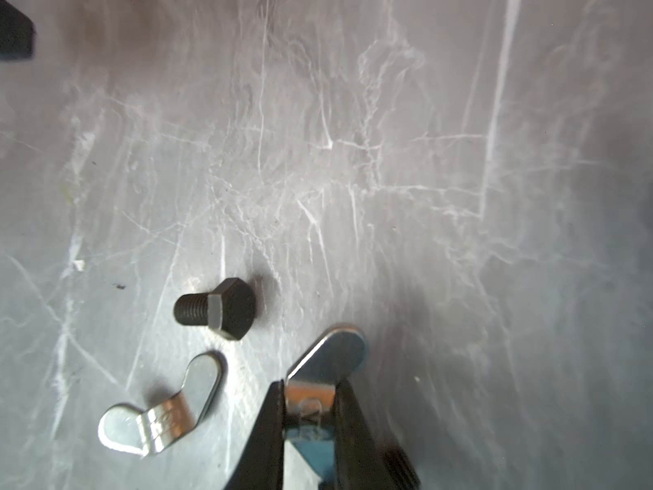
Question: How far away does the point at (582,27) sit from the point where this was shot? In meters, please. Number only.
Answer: 0.115

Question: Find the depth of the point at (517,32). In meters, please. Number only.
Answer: 0.119

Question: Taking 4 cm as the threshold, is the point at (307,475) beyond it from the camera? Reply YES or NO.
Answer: YES

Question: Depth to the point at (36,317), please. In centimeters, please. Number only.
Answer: 14.9

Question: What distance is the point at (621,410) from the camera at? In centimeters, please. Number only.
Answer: 10.0

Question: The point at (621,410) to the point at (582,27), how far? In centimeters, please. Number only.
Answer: 13.5

